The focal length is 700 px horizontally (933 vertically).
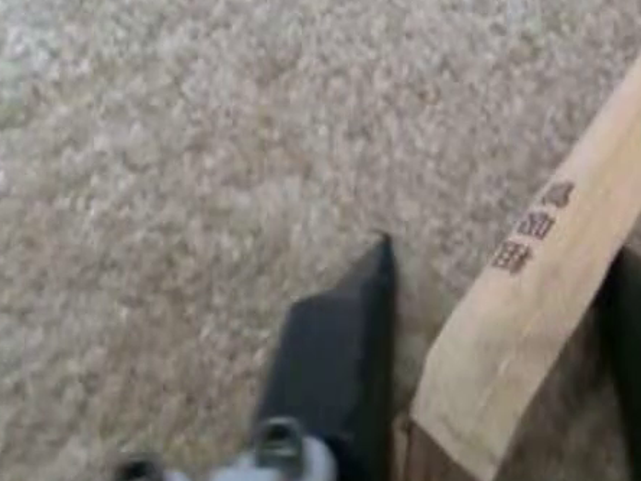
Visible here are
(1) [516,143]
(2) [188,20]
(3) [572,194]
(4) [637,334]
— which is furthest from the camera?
(2) [188,20]

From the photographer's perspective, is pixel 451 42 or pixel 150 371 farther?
pixel 451 42

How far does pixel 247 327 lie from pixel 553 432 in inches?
2.22

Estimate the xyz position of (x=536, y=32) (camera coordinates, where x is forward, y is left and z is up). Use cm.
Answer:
(17.6, -5.5, 4.0)

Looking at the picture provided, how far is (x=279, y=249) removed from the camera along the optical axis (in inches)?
5.56

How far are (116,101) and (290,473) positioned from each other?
10.9 centimetres

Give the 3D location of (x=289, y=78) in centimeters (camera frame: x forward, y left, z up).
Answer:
(17.2, 0.7, 2.9)

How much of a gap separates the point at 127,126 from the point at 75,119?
0.48 inches

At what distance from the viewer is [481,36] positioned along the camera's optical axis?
0.177 metres

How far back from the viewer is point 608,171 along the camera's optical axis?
0.403 feet

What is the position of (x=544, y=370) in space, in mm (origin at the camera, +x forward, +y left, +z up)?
(105, -35, -15)

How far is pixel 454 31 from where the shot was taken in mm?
179

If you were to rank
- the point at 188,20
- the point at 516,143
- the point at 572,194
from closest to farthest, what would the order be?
the point at 572,194
the point at 516,143
the point at 188,20

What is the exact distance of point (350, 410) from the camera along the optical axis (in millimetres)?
88

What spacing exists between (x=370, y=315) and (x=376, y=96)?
71 mm

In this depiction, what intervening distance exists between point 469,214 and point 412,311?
0.023 metres

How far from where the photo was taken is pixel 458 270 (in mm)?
133

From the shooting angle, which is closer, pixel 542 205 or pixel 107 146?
pixel 542 205

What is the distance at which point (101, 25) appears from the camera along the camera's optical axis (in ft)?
0.627

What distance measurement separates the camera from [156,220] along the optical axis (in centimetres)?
14.9

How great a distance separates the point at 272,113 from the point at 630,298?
9.0 cm

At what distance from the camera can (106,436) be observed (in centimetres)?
12.2

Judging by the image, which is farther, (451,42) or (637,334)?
(451,42)
